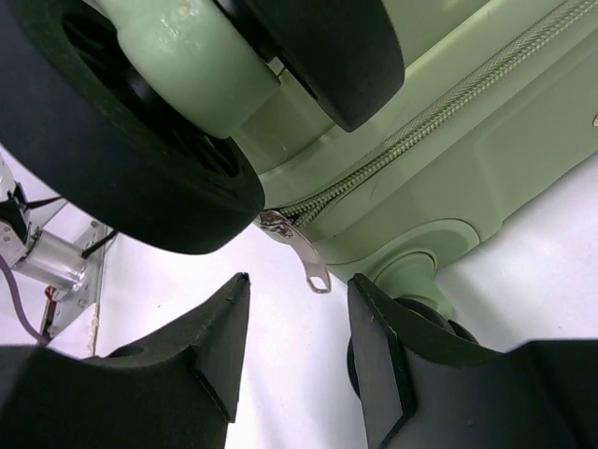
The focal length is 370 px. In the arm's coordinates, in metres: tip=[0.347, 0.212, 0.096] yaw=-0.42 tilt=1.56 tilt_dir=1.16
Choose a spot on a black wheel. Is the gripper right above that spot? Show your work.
Black wheel: at (84, 122)
Where the gripper would land: (398, 359)
Offset right in the picture ≈ 0.037 m (measured parallel to the ground, though from here the point appears left of the landing spot)
Offset up in the picture ≈ -0.041 m (measured parallel to the ground, though from here the point appears above the landing spot)
Picture right, in the arm's axes = (cos(yaw), sin(yaw)) = (cos(-0.42), sin(-0.42)) = (0.913, -0.408)
Picture up, in the arm's axes = (-sin(yaw), cos(yaw)) = (0.408, 0.913)
Move = offset right × picture right + offset up × picture up = 0.037 × (0.913, -0.408) + (-0.041) × (0.408, 0.913) = (0.017, -0.053) m
New position = tip + move = (0.347, 0.212) + (0.017, -0.053) = (0.364, 0.159) m
Distance to move = √(0.017² + (-0.053)²) = 0.056 m
Lined up (within 0.02 m)? 0.056 ≥ 0.02, so no
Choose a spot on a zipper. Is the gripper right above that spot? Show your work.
Zipper: at (273, 222)
Where the gripper would land: (398, 359)
Offset right in the picture ≈ 0.003 m
Offset up in the picture ≈ 0.016 m
Picture right, in the arm's axes = (cos(yaw), sin(yaw)) = (cos(-0.42), sin(-0.42)) = (0.913, -0.408)
Picture up, in the arm's axes = (-sin(yaw), cos(yaw)) = (0.408, 0.913)
Move = offset right × picture right + offset up × picture up = 0.003 × (0.913, -0.408) + 0.016 × (0.408, 0.913) = (0.009, 0.013) m
New position = tip + move = (0.347, 0.212) + (0.009, 0.013) = (0.356, 0.225) m
Distance to move = √(0.009² + 0.013²) = 0.016 m
Lined up (within 0.02 m)? 0.016 < 0.02, so yes
